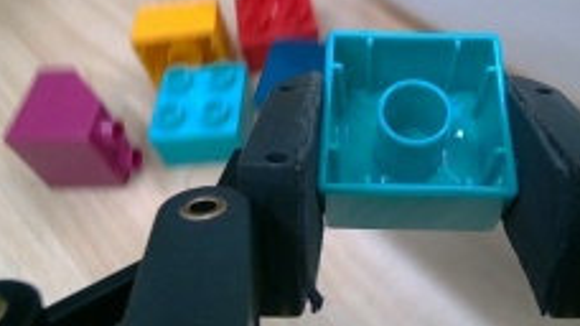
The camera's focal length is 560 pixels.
If paint floods the photo upward from the bottom, does the yellow brick at (179, 34) stay clear of it longer than the magenta brick at (69, 131)?
[1] yes
[2] no
Answer: 1
Does a push to the left in the image carry the yellow brick at (179, 34) toward or away from the red brick at (278, 16)?
[1] away from
[2] toward
Answer: 1
Suppose the magenta brick at (69, 131) gets towed away from the yellow brick at (179, 34). Which side of the magenta brick at (69, 131) is at the back, right or left?
[1] left
[2] right
Answer: 2
If the picture were mirrored horizontally, on which side of the light blue brick at (199, 110) would the magenta brick at (69, 131) show up, right or left?
[1] left
[2] right
Answer: 2
For a loop over y counting up from 0 in top-left-origin pixel coordinates, which is reached first, the magenta brick at (69, 131) or the yellow brick at (179, 34)?
[1] the magenta brick
[2] the yellow brick
Answer: 2
